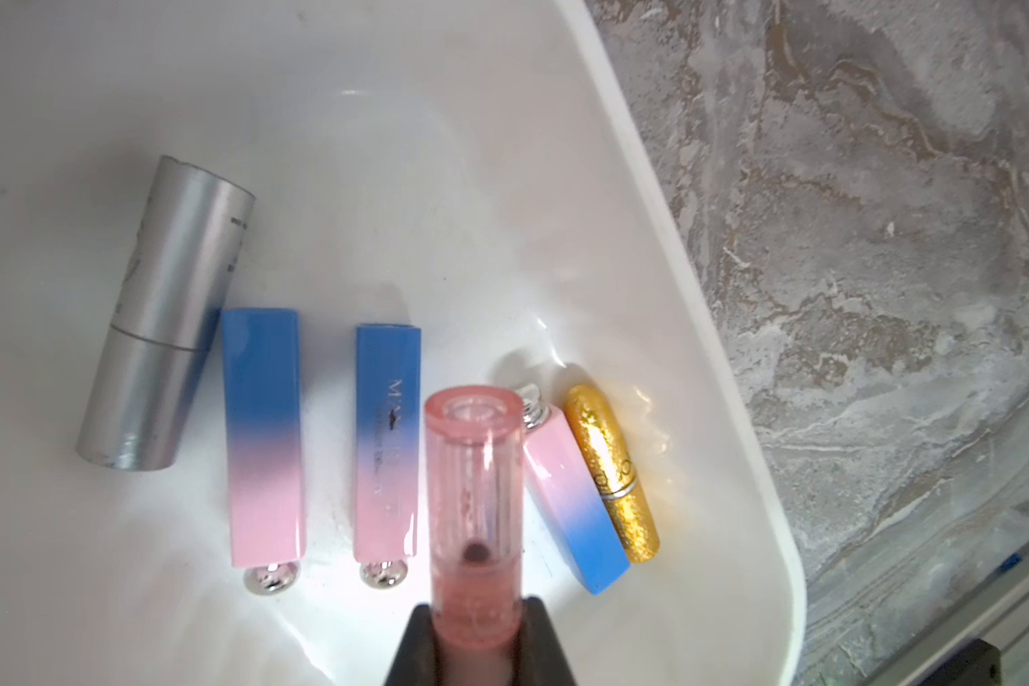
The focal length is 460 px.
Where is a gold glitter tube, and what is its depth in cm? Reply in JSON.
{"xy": [590, 415], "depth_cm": 16.4}
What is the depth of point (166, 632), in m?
0.142
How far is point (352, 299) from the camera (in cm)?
14.5
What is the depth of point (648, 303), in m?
0.119
